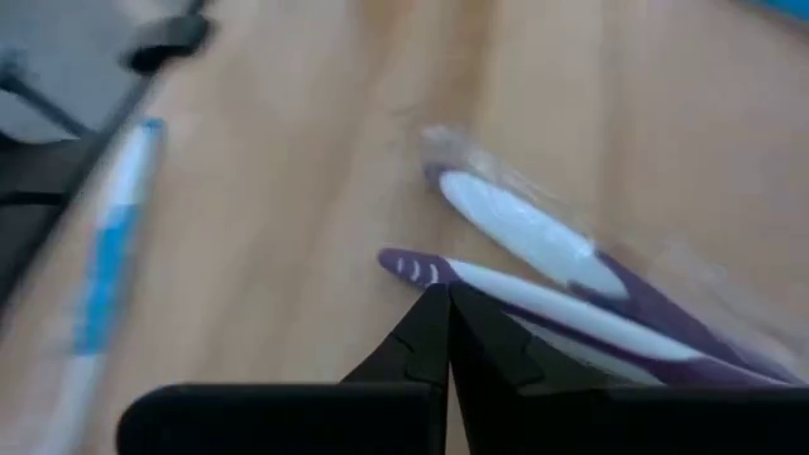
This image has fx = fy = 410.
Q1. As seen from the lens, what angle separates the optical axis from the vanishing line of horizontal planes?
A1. 56°

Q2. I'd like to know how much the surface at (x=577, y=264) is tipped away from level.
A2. 7°

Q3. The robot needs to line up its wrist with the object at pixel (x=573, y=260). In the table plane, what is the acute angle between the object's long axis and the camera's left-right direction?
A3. 46°

